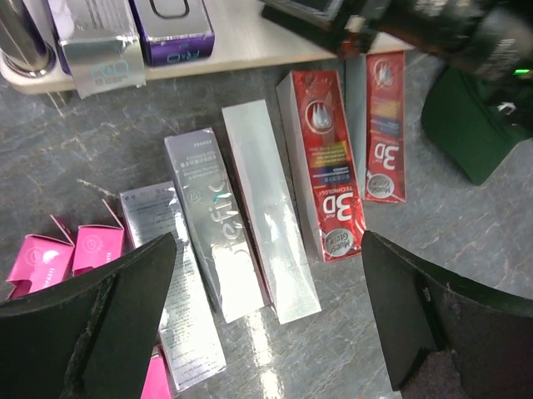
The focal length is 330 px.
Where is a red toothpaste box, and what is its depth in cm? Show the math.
Location: (328, 199)
Edges: (305, 72), (339, 259)
Size in pixels = √((339 − 305)² + (259 − 72)²) = 190 px
Real size ≈ 19.3 cm
Distance from the camera = focal length × real size ÷ size in pixels = 330 × 19.3 ÷ 190 = 33.5 cm
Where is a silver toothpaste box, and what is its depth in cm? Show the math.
Location: (254, 149)
Edges: (242, 105), (299, 317)
Size in pixels = √((299 − 242)² + (317 − 105)²) = 220 px
Real size ≈ 19.1 cm
Distance from the camera = focal length × real size ÷ size in pixels = 330 × 19.1 ÷ 220 = 28.7 cm
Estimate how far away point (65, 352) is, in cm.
7.1
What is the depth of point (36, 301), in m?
0.076
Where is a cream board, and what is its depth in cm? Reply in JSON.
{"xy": [248, 41], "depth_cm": 28.6}
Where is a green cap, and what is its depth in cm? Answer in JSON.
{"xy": [470, 130], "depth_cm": 42.0}
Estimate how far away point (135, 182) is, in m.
0.301
